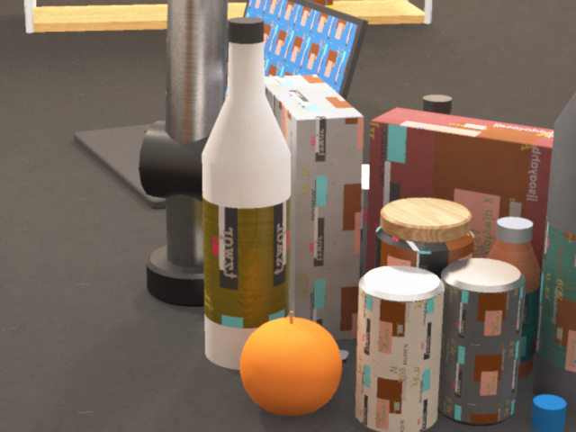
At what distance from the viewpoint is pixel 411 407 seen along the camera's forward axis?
0.951 metres

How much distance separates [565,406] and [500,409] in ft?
0.167

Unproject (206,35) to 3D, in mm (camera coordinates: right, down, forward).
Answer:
(-76, -169, 1142)

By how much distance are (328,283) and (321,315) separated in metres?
0.031

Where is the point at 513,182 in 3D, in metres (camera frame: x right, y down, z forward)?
(0.197, -0.030, 1.068)

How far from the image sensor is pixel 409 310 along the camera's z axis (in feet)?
3.027

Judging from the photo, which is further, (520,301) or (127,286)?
(127,286)

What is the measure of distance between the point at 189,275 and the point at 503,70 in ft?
3.880

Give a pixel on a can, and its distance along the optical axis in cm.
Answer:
(480,341), 95.1 cm

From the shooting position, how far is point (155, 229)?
4.627 feet

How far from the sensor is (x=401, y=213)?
1011mm

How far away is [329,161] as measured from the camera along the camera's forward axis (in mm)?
1070

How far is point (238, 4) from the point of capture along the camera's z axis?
9.078ft

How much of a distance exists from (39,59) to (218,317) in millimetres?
1329

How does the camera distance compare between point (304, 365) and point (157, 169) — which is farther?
point (157, 169)

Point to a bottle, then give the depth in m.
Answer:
(245, 205), 1.021 m

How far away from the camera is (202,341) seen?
112.6 cm

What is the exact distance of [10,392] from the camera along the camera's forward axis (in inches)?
40.46

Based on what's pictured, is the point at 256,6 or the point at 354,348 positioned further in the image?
the point at 256,6
